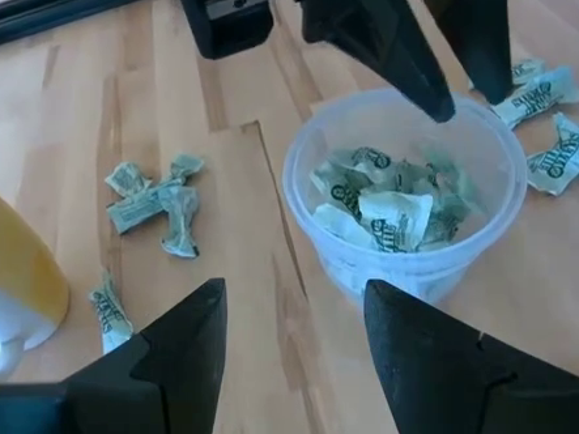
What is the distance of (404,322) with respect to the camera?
3.28 inches

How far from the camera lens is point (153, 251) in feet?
0.970

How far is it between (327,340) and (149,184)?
0.177 m

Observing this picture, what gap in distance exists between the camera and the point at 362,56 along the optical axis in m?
0.192

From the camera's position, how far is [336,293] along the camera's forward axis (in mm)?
257

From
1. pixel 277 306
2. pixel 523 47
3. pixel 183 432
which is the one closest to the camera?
pixel 183 432

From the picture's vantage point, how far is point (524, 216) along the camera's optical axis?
26.8cm

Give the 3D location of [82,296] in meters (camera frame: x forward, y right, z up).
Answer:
(0.283, -0.144, -0.055)

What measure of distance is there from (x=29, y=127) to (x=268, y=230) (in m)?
0.287

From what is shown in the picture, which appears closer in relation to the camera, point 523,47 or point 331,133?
point 331,133

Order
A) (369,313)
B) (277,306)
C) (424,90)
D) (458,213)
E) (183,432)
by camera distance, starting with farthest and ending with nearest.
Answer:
(277,306)
(458,213)
(424,90)
(369,313)
(183,432)

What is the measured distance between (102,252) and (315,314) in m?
0.164

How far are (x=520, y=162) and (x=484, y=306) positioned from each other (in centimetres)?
9.0

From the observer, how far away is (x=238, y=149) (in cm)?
34.0

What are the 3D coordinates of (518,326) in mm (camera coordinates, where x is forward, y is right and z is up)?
(232, 121, -58)

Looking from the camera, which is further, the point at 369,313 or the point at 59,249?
the point at 59,249

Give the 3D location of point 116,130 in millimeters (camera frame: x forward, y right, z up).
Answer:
(379, -159, 80)

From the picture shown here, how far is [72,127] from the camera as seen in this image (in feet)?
1.287

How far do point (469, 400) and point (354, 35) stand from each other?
0.165 m

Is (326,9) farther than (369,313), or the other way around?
(326,9)

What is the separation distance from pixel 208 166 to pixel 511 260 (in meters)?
0.219

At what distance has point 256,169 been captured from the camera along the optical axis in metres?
0.325

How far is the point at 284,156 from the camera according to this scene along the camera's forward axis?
32.8cm
